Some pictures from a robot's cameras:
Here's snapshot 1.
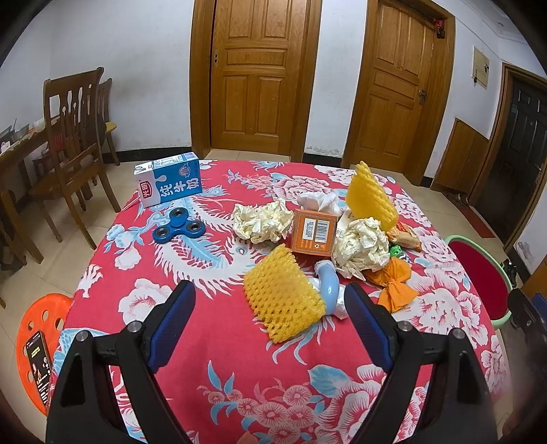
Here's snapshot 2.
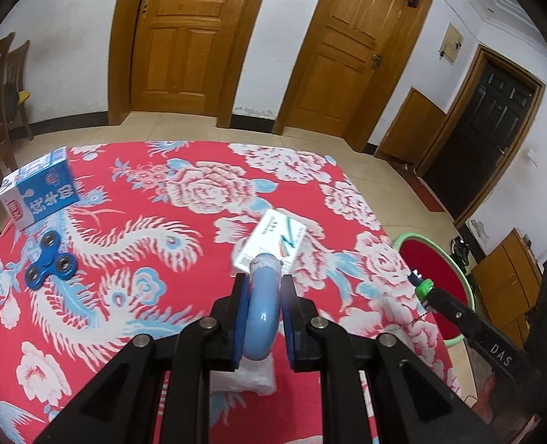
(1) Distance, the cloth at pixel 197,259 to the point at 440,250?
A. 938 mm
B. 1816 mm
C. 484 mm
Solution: C
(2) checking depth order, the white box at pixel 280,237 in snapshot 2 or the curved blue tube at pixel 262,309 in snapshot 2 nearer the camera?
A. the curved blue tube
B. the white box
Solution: A
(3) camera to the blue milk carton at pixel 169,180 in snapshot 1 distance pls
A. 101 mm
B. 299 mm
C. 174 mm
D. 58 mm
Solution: B
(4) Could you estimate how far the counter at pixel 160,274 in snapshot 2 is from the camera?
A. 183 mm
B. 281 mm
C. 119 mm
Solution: A
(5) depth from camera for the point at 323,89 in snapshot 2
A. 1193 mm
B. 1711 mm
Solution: B
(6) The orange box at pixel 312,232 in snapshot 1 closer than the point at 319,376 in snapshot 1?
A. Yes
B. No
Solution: B
